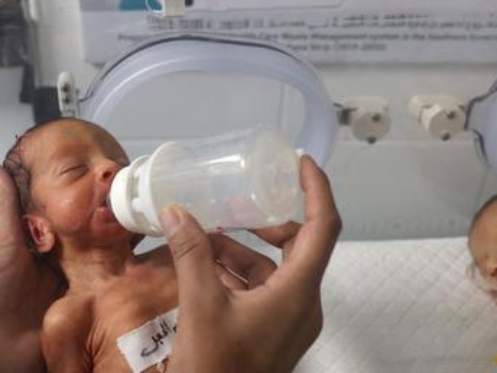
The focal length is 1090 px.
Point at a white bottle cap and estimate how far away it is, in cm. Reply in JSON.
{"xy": [135, 200], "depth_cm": 66.6}
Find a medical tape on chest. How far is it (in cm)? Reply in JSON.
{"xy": [149, 341], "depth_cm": 71.9}
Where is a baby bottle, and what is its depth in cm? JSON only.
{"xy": [211, 182], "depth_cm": 67.0}
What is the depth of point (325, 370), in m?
0.826
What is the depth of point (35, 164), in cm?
76.2
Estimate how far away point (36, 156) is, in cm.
76.2
